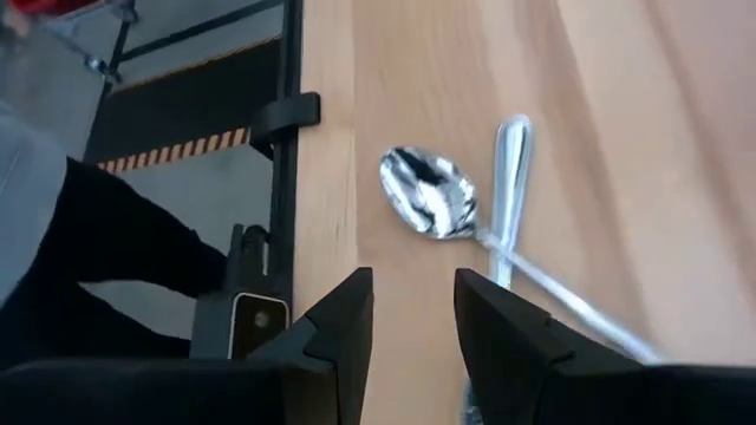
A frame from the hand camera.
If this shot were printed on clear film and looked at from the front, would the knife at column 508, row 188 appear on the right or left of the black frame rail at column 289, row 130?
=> Right.
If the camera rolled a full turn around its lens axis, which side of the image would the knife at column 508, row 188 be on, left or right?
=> Right.
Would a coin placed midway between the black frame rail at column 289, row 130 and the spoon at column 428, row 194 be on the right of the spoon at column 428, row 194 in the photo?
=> No.
